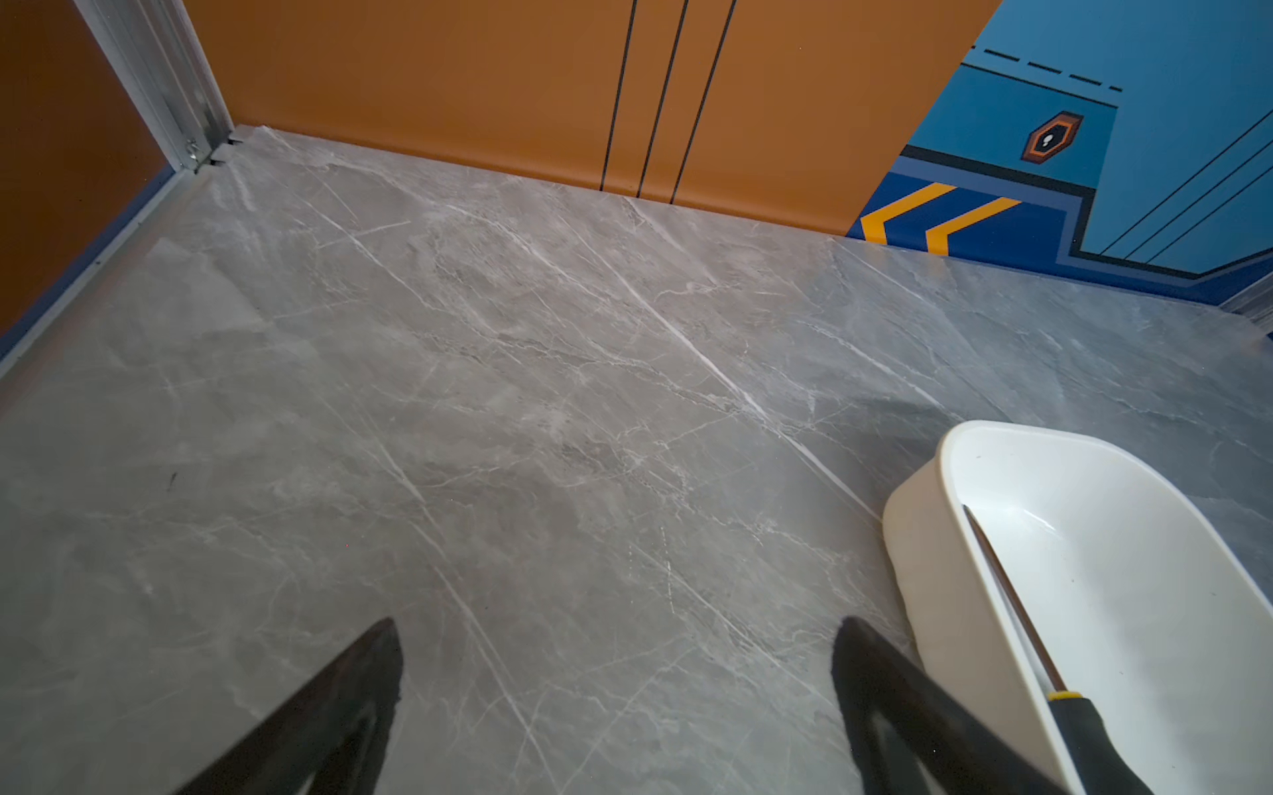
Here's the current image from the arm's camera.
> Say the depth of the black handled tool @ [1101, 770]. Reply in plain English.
The distance from the camera to the black handled tool @ [1101, 770] is 200 mm.
